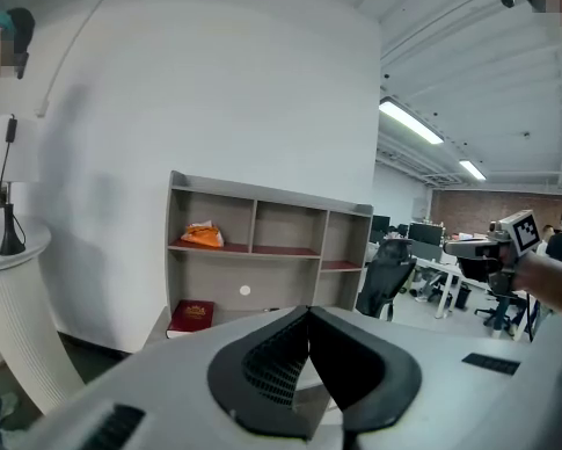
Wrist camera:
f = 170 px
Seen from the camera, the surface at column 352, row 247 lies at a depth of 917 mm.
The pack near column 203, row 234 sits 683 mm from the camera.
The depth of the surface at column 347, row 227 is 927 mm.
Between the surface at column 173, row 179 and the surface at column 321, row 218, the one lying at greater depth is the surface at column 321, row 218.
Looking through the camera, the surface at column 352, row 100 is about 822 mm away.
The distance between the lens and the surface at column 190, row 195 is 717 mm.
